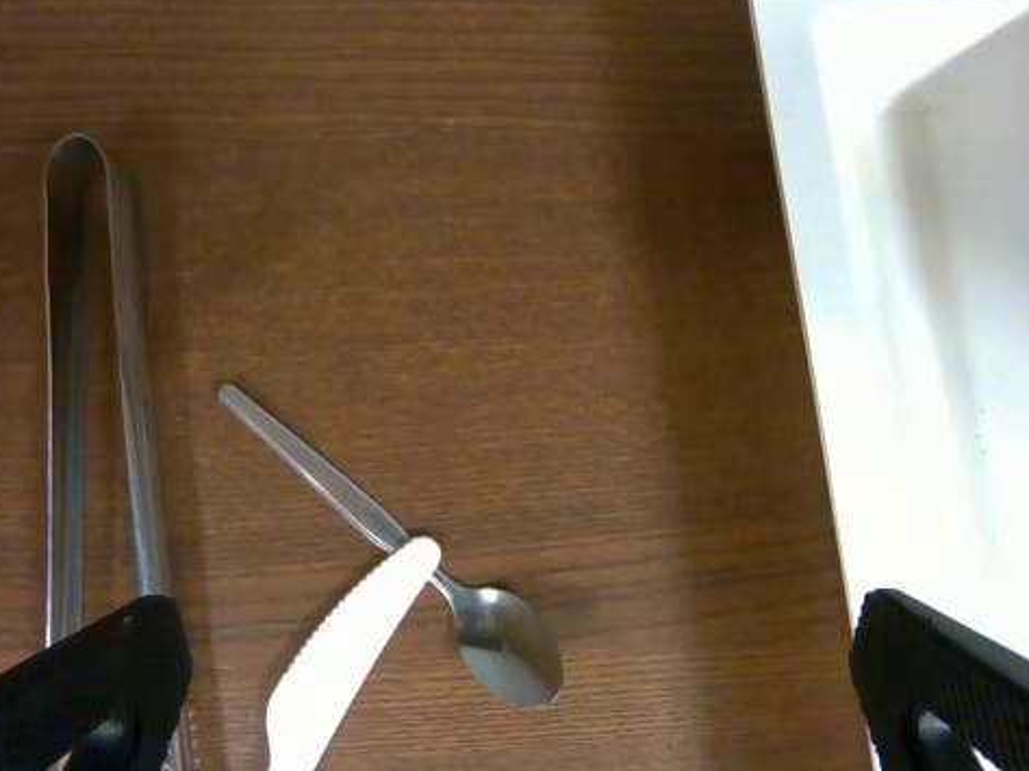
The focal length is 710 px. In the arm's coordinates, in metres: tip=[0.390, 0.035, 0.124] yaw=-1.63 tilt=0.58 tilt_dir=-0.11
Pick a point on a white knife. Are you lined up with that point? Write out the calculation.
White knife: at (350, 654)
Spot straight below the gripper: (507, 535)
Gap right in the picture ≈ -0.049 m
Gap up in the picture ≈ -0.037 m
Picture right, in the arm's axes = (cos(yaw), sin(yaw)) = (cos(-1.63), sin(-1.63)) = (-0.059, -0.998)
Picture up, in the arm's axes = (-sin(yaw), cos(yaw)) = (0.998, -0.059)
Move = gap right * picture right + gap up * picture up = -0.049 * (-0.059, -0.998) + (-0.037) * (0.998, -0.059) = (-0.034, 0.051) m
Target = tip + move = (0.390, 0.035) + (-0.034, 0.051) = (0.356, 0.086) m
Distance to move = sqrt((-0.034)^2 + 0.051^2) = 0.061 m
Lined up (within 0.02 m)? 0.061 >= 0.02, so no
